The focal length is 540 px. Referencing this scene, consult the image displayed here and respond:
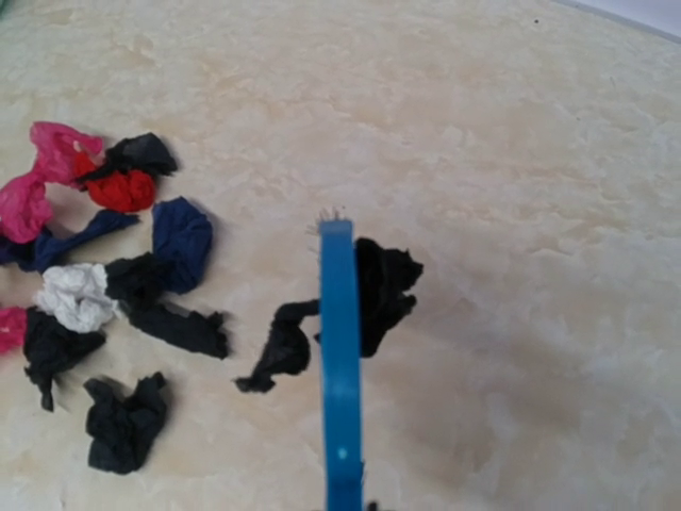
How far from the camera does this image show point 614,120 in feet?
1.19

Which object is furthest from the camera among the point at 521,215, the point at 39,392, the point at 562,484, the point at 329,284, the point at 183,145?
the point at 183,145

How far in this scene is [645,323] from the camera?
0.28 metres

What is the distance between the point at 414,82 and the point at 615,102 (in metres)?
0.15

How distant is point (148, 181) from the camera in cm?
32.3

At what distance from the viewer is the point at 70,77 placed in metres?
0.40

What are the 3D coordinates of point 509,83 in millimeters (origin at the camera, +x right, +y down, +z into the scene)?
(129, -127, 381)

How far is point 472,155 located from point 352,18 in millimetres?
170

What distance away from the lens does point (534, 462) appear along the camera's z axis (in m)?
0.24

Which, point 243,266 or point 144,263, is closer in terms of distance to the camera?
point 144,263

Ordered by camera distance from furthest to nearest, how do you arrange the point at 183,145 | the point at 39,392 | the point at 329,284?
the point at 183,145 > the point at 39,392 > the point at 329,284

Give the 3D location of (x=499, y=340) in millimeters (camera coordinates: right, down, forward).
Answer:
(87, 45, 279)

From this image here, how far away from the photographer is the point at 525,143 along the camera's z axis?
0.35 metres

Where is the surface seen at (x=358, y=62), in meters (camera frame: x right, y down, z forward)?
(0.017, -0.145, 0.395)

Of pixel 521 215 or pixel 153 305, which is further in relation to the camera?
pixel 521 215

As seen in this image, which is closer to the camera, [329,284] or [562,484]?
[329,284]

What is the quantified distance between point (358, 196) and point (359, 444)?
0.24 metres

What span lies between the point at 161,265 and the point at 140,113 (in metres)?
0.14

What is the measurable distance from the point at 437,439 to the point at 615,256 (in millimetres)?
156

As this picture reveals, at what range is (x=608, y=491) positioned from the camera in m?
0.24

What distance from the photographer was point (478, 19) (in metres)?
0.42

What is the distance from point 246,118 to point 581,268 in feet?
0.78

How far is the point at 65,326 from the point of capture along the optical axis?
0.27 meters
